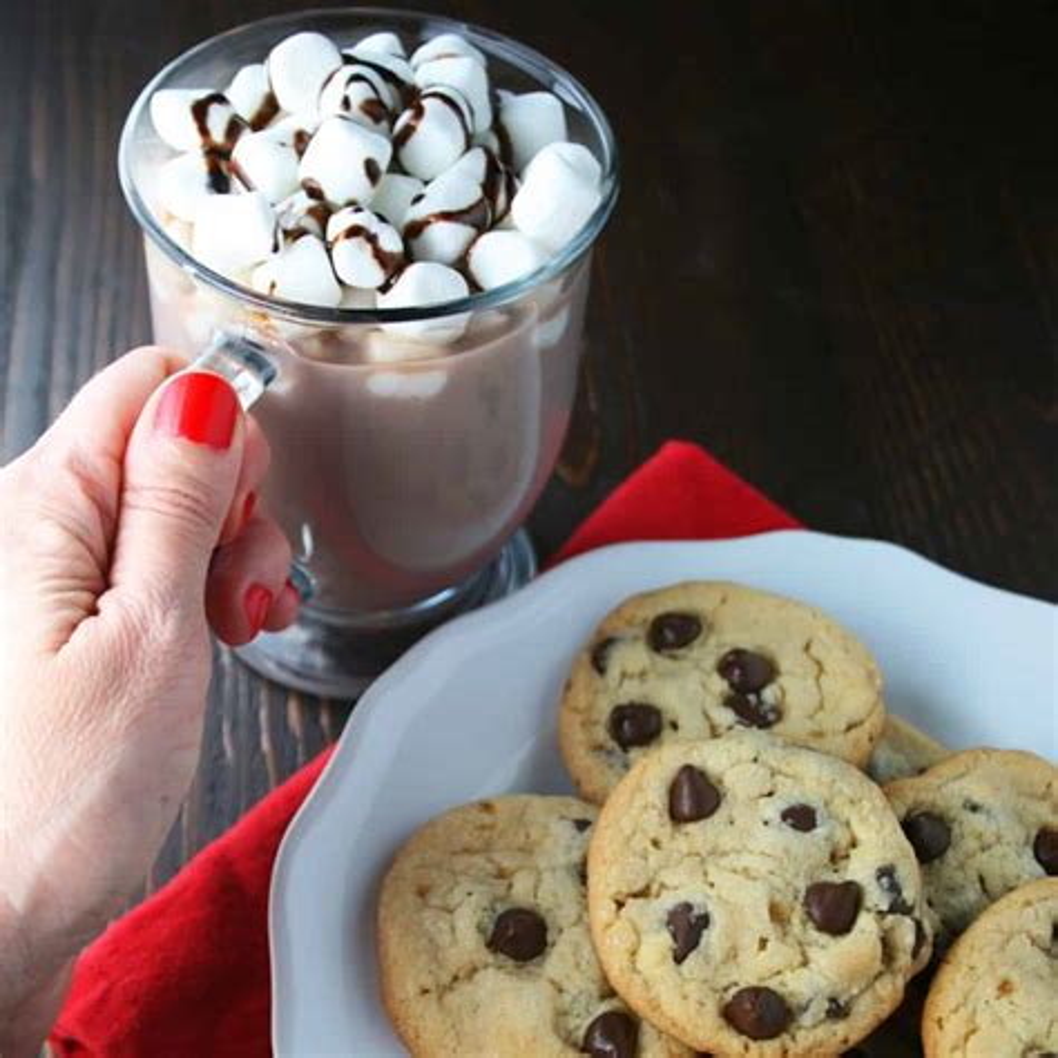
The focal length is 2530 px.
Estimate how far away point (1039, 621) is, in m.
0.510
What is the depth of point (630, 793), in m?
0.456
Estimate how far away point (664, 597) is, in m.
0.506
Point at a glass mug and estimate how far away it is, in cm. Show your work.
Location: (367, 418)
Endpoints: (340, 10), (407, 646)
Span in pixels = sqrt((407 - 340)**2 + (646 - 10)**2) = 640 px
True span ~ 12.2 cm
Depth = focal length * true span / span in pixels = 2530 * 12.2 / 640 = 48.2 cm
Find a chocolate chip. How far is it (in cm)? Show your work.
Location: (757, 1014)
Endpoints: (724, 1007), (789, 1018)
Span in pixels = sqrt((789 - 724)**2 + (1018 - 1007)**2) = 66 px
True span ~ 1.1 cm
Depth = focal length * true span / span in pixels = 2530 * 1.1 / 66 = 42.2 cm
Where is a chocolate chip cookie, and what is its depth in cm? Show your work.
Location: (715, 679)
Endpoints: (563, 697), (876, 666)
Span in pixels = sqrt((876 - 563)**2 + (697 - 666)**2) = 315 px
True span ~ 6.1 cm
Depth = focal length * true span / span in pixels = 2530 * 6.1 / 315 = 49.0 cm
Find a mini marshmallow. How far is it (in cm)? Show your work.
Location: (556, 195)
Endpoints: (536, 242), (579, 146)
Span in pixels = sqrt((579 - 536)**2 + (242 - 146)**2) = 105 px
True span ~ 1.9 cm
Depth = focal length * true span / span in pixels = 2530 * 1.9 / 105 = 45.8 cm
